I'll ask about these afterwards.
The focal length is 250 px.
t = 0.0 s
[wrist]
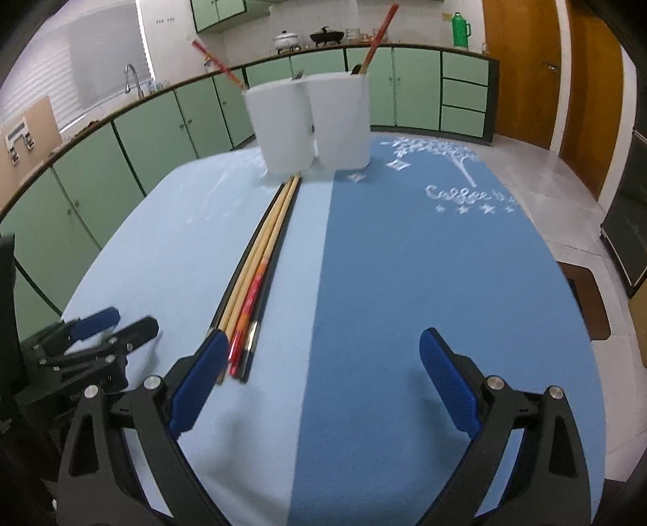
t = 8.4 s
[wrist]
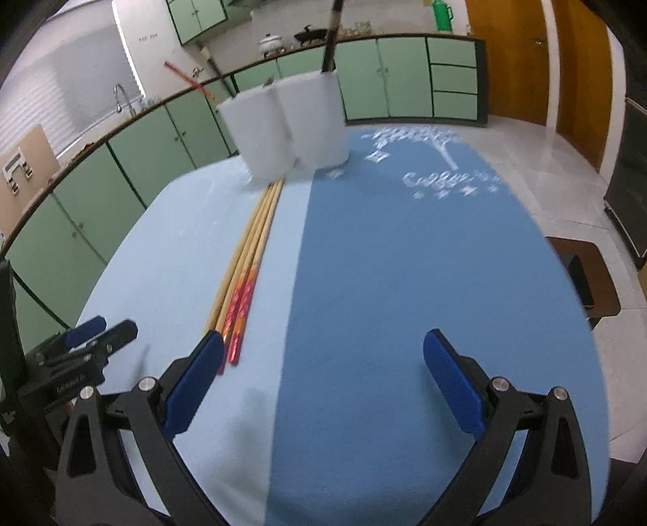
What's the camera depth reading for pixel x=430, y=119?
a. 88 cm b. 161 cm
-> b
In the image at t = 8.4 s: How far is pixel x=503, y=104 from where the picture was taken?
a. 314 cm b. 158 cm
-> b
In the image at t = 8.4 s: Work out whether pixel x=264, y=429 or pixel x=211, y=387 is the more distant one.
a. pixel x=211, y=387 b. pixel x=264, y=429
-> a
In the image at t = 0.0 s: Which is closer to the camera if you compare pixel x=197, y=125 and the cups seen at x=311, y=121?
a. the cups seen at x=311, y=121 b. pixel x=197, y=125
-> a
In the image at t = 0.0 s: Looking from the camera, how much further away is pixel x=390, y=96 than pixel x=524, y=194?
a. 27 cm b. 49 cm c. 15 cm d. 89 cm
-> b
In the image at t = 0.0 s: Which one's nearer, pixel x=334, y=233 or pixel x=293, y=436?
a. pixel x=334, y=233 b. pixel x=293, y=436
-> b
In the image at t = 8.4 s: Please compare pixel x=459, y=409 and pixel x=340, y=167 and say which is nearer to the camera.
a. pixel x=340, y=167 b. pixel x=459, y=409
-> b
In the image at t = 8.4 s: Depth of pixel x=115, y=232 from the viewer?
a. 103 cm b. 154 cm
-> a
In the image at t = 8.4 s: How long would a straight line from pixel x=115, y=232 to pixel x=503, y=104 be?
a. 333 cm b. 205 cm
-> a
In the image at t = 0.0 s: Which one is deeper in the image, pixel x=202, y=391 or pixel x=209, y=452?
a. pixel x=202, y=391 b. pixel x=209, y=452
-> b
